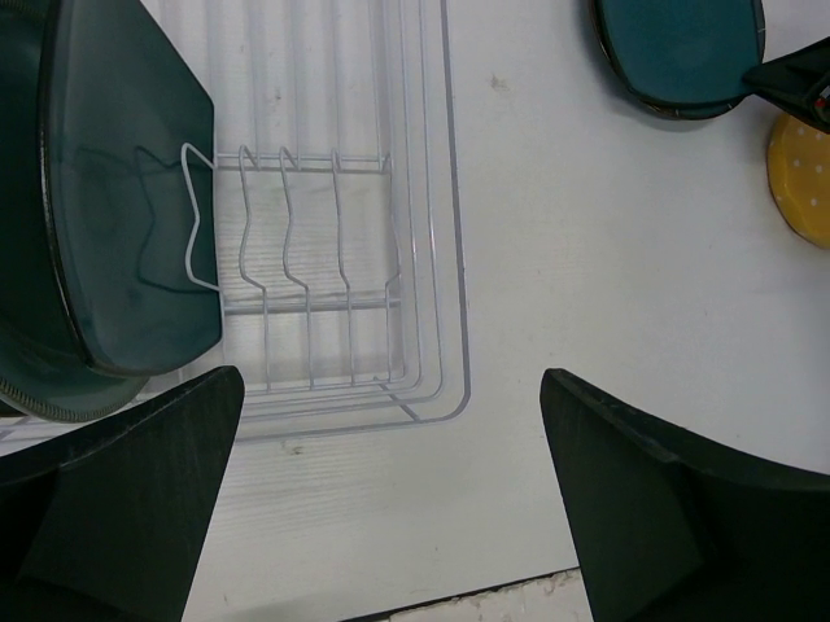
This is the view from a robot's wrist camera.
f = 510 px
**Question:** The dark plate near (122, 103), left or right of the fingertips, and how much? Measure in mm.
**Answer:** 125 mm left.

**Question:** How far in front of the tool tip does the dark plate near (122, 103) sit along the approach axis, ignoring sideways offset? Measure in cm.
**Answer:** Approximately 13.7 cm.

